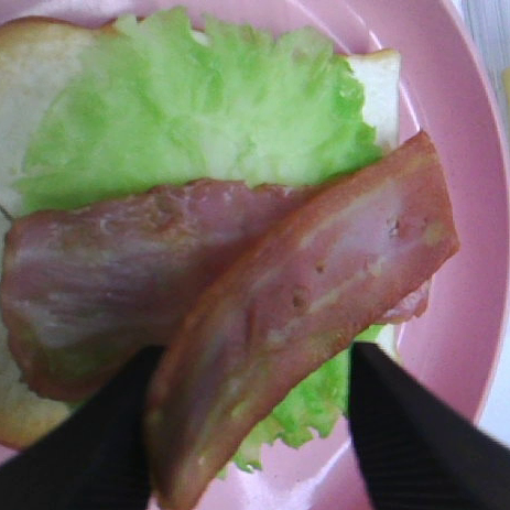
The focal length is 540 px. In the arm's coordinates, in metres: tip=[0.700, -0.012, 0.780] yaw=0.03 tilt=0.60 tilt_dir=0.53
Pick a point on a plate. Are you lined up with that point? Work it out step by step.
Plate: pixel (308, 487)
Spot straight below the gripper: (256, 382)
Error right in the image ~ 0.044 m
Error up in the image ~ -0.053 m
Image right, in the arm's axes = (cos(yaw), sin(yaw)) = (cos(0.03), sin(0.03)) = (1.000, 0.030)
Image up, in the arm's axes = (-sin(yaw), cos(yaw)) = (-0.030, 1.000)
Move = error right * image right + error up * image up = 0.044 * (1.000, 0.030) + (-0.053) * (-0.030, 1.000) = (0.046, -0.052) m
New position = tip + move = (0.700, -0.012) + (0.046, -0.052) = (0.746, -0.064) m
Distance to move = sqrt(0.046**2 + (-0.052)**2) = 0.069 m
Lined up (within 0.02 m)? 0.069 >= 0.02, so no
